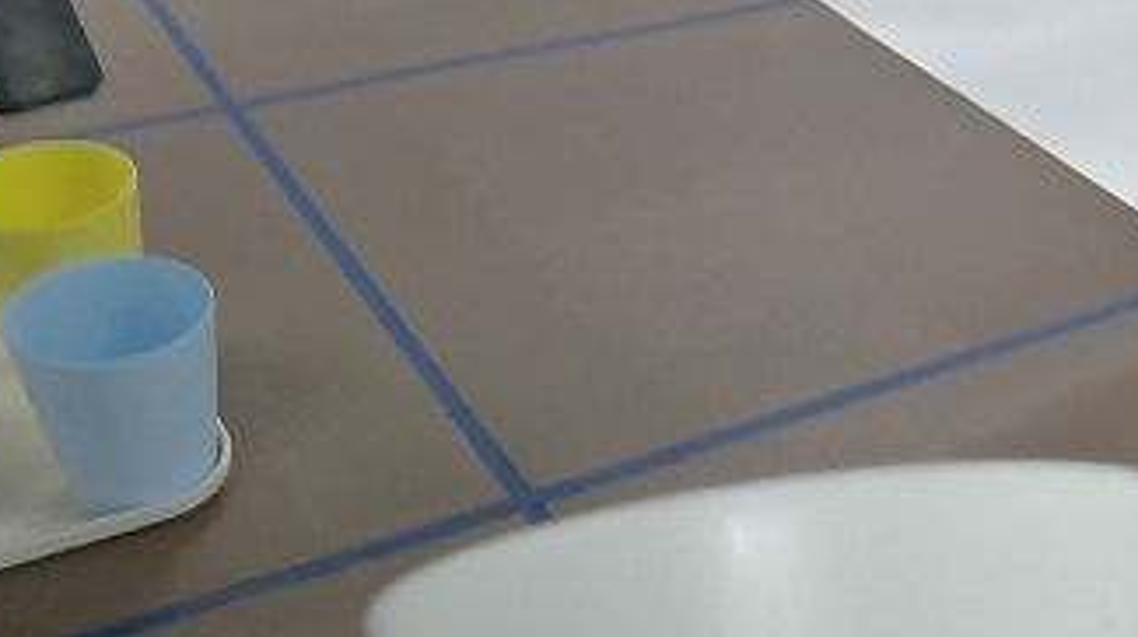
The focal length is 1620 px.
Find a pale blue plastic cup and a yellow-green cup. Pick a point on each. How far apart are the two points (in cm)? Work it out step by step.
Pale blue plastic cup: at (113, 337), depth ≈ 54.4 cm
Yellow-green cup: at (43, 204), depth ≈ 59.0 cm
Gap in the image plane ≈ 6.7 cm
Depth gap = 59.0 - 54.4 = 4.6 cm
Distance = √(gap in the image plane² + depth gap²) = √(6.7² + 4.6²) = 8.1 cm
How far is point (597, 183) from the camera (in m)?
0.693
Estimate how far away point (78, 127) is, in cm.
69.7
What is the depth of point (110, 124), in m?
0.701
